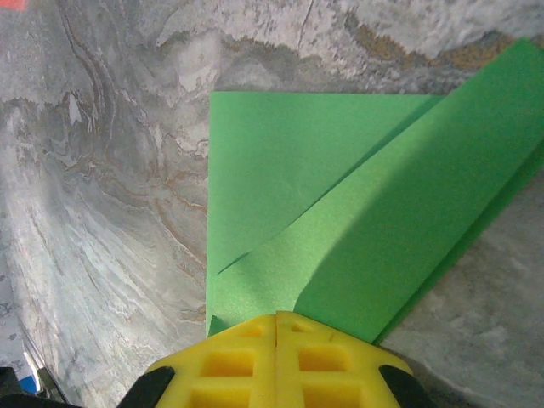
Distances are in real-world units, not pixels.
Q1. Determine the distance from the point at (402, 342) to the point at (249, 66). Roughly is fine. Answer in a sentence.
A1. A string stretched from the point at (402, 342) to the point at (249, 66) would measure 8 cm.

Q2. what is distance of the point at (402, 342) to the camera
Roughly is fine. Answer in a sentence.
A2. The range from the camera to the point at (402, 342) is 7 cm.

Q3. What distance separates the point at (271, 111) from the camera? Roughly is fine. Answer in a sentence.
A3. The point at (271, 111) is at a depth of 8 cm.

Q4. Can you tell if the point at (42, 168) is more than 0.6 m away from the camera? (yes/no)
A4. no

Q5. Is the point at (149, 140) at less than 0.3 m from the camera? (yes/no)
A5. yes

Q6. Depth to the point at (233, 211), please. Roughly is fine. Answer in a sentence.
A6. Measured from the camera, the point at (233, 211) is 10 cm away.

